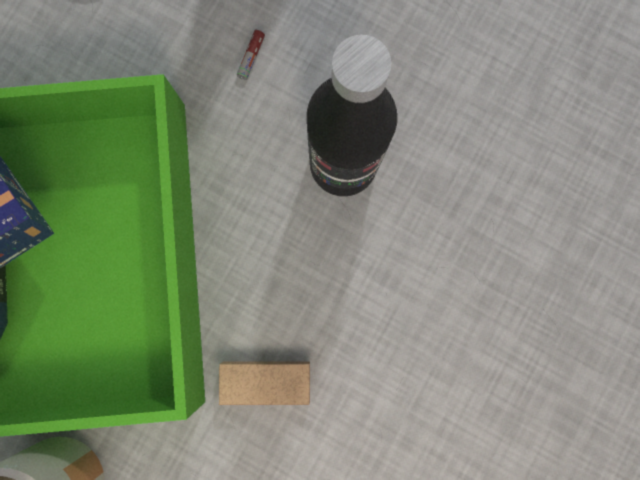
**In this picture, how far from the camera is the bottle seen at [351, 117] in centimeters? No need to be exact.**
35

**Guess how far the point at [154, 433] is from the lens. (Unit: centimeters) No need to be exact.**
52

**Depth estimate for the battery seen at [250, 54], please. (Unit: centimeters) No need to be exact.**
54

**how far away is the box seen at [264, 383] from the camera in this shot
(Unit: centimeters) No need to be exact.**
50

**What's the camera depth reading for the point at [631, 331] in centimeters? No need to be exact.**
53

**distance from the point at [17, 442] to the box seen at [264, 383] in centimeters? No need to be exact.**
22

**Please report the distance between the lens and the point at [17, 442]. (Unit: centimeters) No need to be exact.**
52

